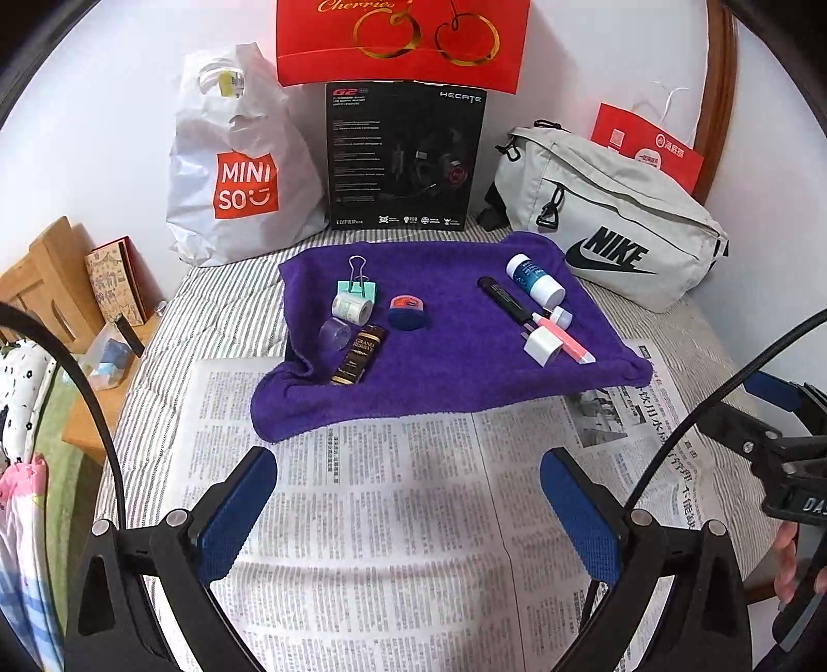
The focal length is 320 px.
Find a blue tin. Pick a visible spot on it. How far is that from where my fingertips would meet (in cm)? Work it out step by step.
Where the fingertips would meet: pixel (407, 441), depth ≈ 13.1 cm
Blue tin: pixel (408, 312), depth ≈ 30.9 cm
Forward = object depth − fingertip depth = 30.9 − 13.1 = 17.8 cm
Right of the fingertips ≈ 0.0 cm
Down from the fingertips ≈ -8.0 cm
Total distance = √(forward² + right² + down²) = √(17.8² + 0.0² + (-8.0)²) = 19.5 cm
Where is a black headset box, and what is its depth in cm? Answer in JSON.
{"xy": [403, 160], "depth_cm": 37.7}
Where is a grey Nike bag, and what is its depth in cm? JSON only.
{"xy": [610, 227], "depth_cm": 34.1}
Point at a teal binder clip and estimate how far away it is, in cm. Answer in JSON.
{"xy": [357, 285], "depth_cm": 33.6}
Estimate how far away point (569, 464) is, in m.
0.092
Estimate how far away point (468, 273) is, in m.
0.389
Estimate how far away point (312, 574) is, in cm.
17.3
